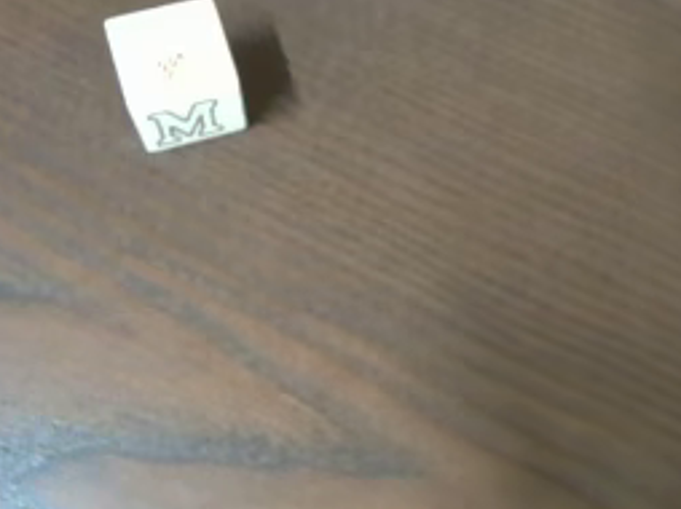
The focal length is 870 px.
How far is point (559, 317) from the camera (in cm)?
26.3
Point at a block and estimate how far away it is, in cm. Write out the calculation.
Pixel: (170, 46)
Endpoints: (160, 9), (193, 141)
Size in pixels = √((193 - 160)² + (141 - 9)²) = 136 px
Real size ≈ 3.8 cm
Distance from the camera = focal length × real size / size in pixels = 870 × 3.8 / 136 = 24.3 cm
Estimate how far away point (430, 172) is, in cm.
27.1
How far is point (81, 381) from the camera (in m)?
0.238
